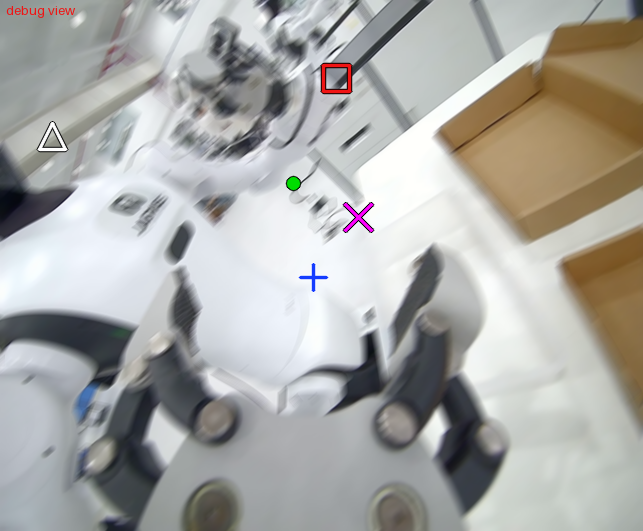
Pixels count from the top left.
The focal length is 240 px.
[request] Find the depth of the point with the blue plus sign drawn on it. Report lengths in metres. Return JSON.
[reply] {"value_m": 1.79}
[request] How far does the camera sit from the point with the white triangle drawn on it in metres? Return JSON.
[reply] {"value_m": 3.68}
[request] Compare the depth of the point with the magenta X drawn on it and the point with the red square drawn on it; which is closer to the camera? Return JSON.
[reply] {"value": "point with the red square drawn on it"}
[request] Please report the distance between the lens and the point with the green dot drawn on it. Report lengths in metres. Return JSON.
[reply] {"value_m": 2.97}
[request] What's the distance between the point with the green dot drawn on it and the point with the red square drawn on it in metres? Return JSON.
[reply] {"value_m": 2.17}
